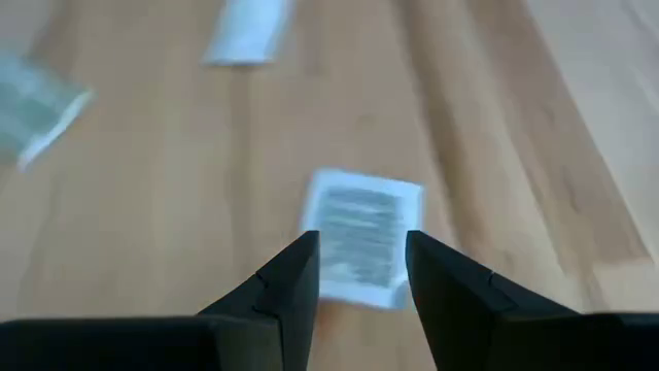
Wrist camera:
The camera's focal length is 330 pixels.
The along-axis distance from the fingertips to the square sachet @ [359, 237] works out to 3.3 cm.
